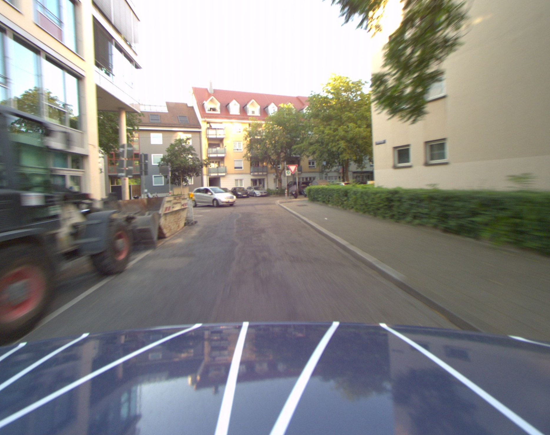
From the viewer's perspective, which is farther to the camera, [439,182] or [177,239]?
[439,182]

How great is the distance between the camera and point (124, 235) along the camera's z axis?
5082mm

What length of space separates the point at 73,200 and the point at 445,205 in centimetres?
828

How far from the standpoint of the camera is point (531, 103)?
9.19m

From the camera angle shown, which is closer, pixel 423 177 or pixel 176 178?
pixel 423 177

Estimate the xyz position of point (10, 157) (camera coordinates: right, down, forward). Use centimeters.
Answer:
(-323, -71, 286)

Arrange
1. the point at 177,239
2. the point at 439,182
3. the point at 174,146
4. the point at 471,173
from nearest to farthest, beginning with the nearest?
the point at 177,239 → the point at 471,173 → the point at 439,182 → the point at 174,146

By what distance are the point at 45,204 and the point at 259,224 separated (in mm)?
8500

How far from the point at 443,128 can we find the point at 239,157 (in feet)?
103

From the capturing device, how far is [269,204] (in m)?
22.6

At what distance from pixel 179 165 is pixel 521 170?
2701cm

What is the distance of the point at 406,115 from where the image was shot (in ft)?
25.0

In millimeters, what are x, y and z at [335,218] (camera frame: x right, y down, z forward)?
(2614, -6, 12341)

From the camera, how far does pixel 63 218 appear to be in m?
4.16

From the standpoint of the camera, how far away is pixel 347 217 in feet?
40.2

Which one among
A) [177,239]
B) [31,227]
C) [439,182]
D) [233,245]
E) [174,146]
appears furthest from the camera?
[174,146]

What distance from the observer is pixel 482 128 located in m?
10.5

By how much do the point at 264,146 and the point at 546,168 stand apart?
89.9 feet

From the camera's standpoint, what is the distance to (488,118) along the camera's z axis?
403 inches

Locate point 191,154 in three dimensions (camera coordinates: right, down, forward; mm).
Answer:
(-10940, -8104, 32941)

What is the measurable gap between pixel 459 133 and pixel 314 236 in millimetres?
7347

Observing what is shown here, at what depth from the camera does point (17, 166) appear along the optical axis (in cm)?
327

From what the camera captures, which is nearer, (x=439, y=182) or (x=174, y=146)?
(x=439, y=182)
